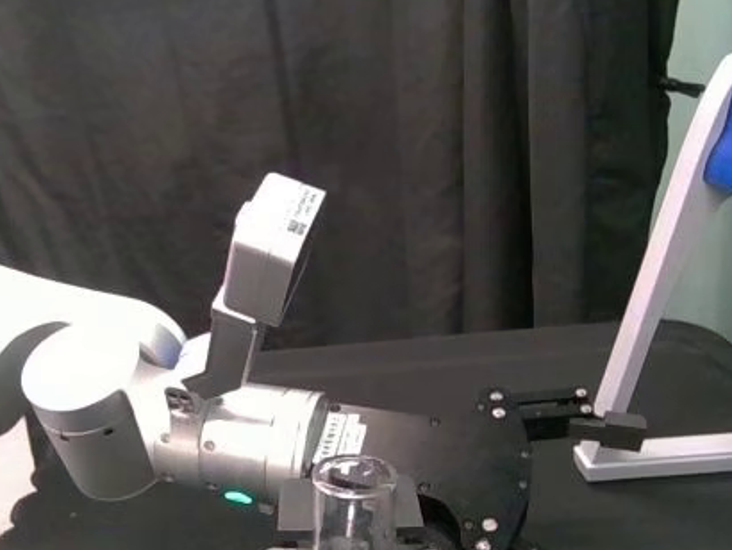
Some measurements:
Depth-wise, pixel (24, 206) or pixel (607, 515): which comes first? Pixel (607, 515).
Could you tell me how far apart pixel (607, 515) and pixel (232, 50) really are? About 90.5 cm.
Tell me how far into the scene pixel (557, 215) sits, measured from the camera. About 82.3 cm.
